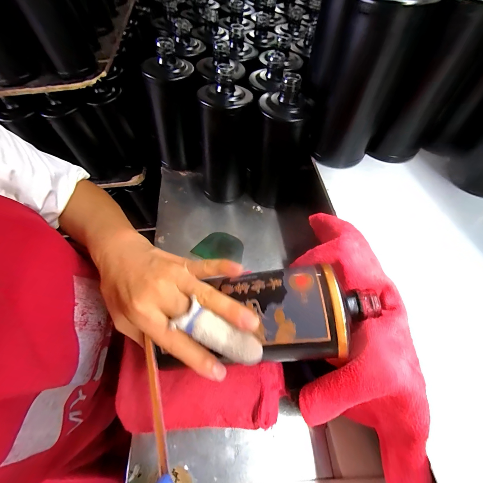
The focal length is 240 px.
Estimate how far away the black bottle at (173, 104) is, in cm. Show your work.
Endpoints: (164, 36), (174, 170)
Actual span ≈ 23.6 cm
Span in pixels = √((174 − 164)² + (170 − 36)²) = 134 px
Distance = focal length × actual span / span in pixels = 240 × 23.6 / 134 = 42.3 cm
